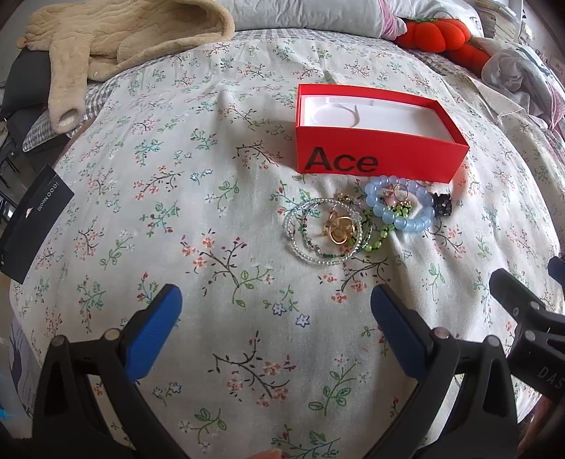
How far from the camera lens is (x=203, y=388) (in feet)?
0.389

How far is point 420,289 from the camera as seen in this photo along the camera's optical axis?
0.445 feet

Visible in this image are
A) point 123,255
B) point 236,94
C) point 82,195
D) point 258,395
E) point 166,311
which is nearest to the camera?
point 166,311

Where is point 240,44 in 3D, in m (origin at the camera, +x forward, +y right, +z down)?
(0.363, -0.089, -0.406)

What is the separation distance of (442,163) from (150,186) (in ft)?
1.011

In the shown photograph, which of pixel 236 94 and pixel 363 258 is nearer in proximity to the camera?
pixel 363 258

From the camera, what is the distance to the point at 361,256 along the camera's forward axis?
17.2cm

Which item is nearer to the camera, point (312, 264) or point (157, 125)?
point (312, 264)

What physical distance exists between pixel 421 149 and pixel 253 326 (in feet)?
0.680

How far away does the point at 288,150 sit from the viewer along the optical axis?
0.234 m

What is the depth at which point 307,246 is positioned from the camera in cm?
17.9

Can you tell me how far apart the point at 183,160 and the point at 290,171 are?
0.125 meters

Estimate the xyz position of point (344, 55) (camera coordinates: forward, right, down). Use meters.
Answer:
(0.360, 0.138, -0.370)

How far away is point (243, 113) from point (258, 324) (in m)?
0.257

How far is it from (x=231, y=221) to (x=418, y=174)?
194 millimetres

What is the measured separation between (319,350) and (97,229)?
244 millimetres

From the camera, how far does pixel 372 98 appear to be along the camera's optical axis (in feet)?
0.705

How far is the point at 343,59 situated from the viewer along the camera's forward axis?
0.360 metres

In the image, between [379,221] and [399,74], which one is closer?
[379,221]

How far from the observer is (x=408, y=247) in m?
0.166

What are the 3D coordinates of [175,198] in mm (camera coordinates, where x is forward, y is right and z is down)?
(201, -104, -30)

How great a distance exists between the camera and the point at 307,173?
21.5 centimetres

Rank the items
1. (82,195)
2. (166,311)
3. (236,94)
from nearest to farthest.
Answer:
(166,311), (82,195), (236,94)
